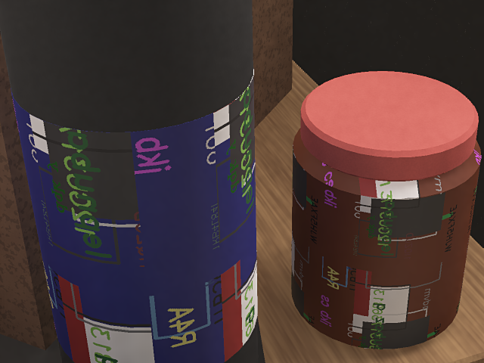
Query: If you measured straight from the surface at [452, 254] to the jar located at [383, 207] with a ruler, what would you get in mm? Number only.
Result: 49
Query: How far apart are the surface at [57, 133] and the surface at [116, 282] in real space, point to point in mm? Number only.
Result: 62
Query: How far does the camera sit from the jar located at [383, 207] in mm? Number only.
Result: 364
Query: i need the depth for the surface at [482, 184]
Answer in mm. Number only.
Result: 883
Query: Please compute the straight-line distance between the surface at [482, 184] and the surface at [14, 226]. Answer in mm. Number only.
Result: 607
